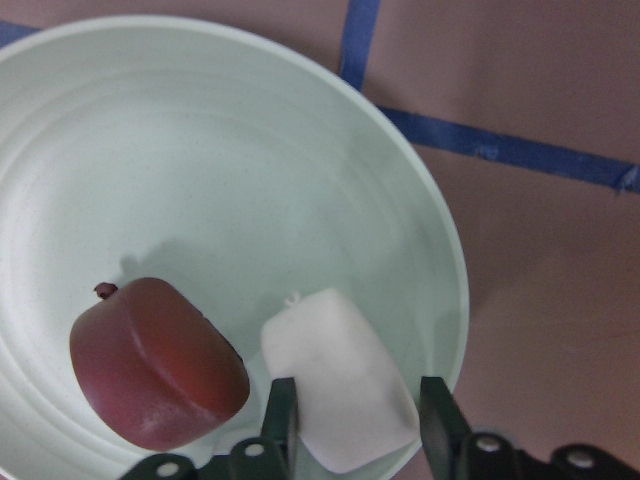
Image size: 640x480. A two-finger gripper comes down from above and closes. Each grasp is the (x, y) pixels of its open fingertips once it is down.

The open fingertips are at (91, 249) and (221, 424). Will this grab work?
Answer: Yes

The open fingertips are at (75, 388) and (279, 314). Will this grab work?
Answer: Yes

